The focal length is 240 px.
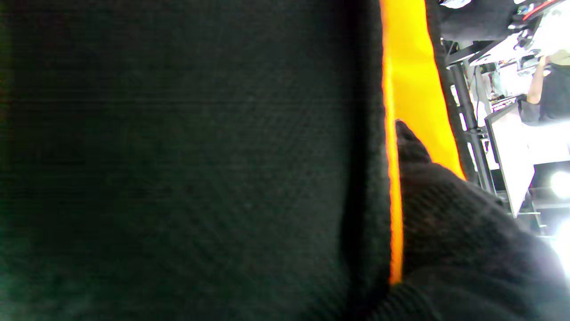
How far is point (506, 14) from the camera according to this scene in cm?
35.6

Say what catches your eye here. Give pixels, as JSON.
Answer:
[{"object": "orange strip", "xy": [414, 89]}]

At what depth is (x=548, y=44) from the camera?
340 mm

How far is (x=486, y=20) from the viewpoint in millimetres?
363

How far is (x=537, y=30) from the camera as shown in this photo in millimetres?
337
